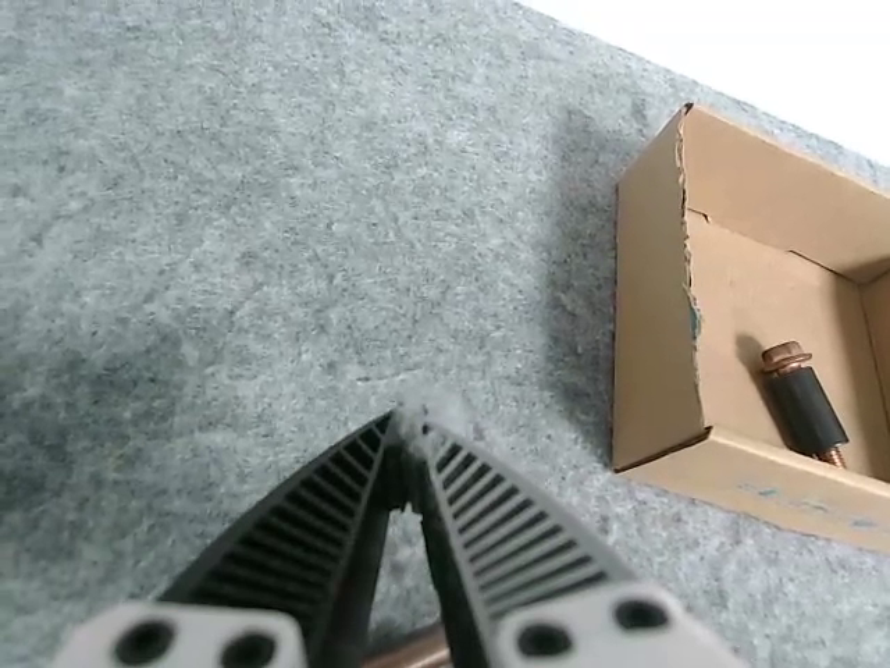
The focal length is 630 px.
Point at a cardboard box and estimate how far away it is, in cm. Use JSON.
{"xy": [753, 249], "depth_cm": 31.4}
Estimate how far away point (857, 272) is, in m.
0.324
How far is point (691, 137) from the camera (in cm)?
27.1
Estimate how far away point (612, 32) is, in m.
0.352
